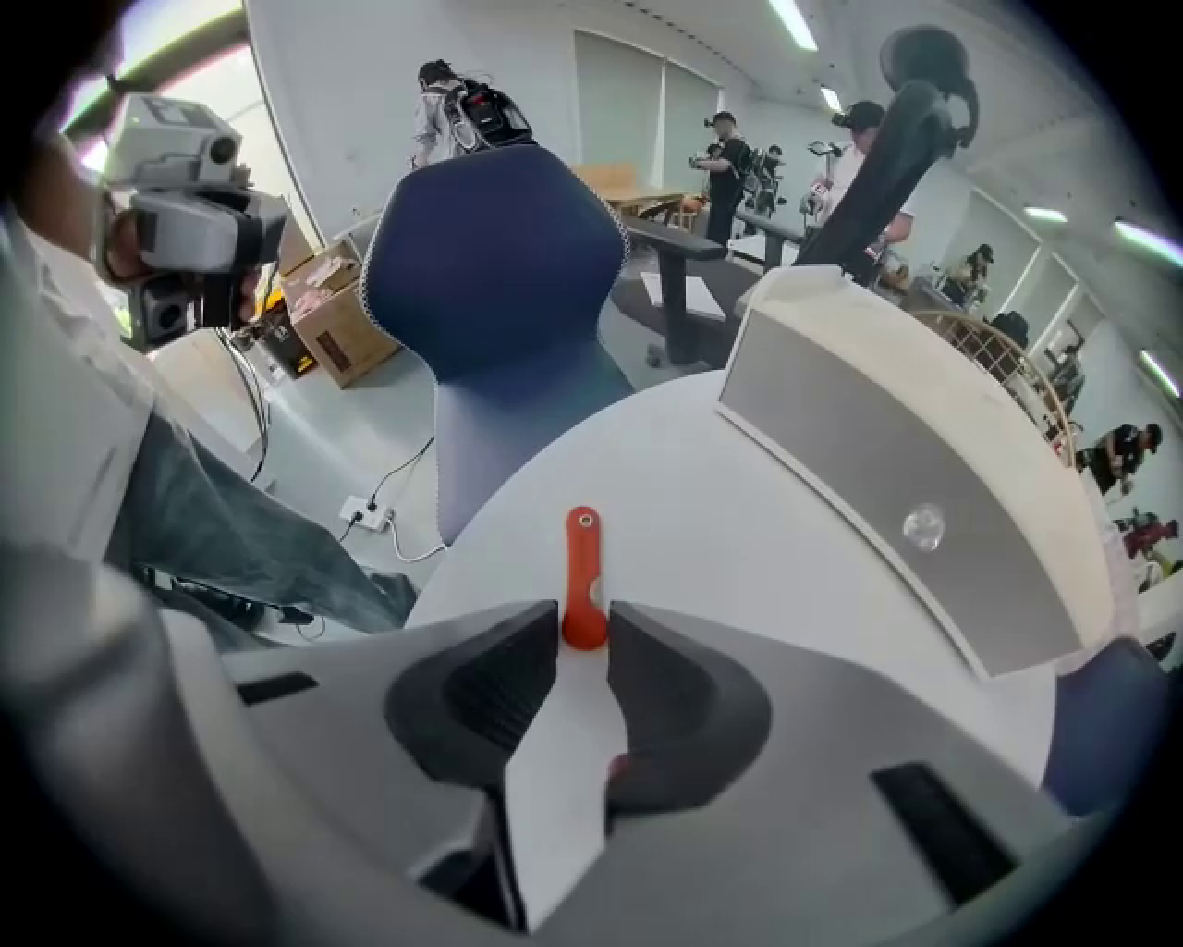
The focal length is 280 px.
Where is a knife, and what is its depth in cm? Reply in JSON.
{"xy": [583, 563], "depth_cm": 12.3}
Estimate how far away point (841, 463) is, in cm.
10.4
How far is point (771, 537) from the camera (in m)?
0.12
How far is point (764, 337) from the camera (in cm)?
11.1
